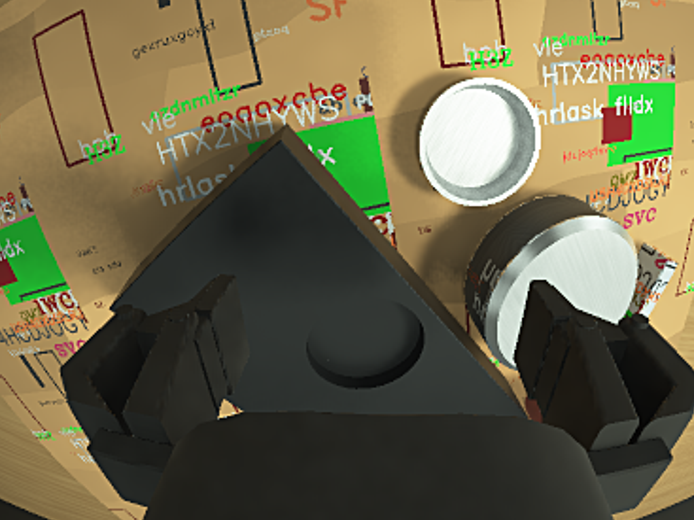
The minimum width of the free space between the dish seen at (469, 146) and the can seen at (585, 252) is 1.2 centimeters.
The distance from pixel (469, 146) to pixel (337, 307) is 8.4 centimeters.
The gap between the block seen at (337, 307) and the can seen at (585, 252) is 0.6 centimeters.
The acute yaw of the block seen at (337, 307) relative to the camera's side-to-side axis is 51 degrees.
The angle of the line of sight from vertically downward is 28 degrees.
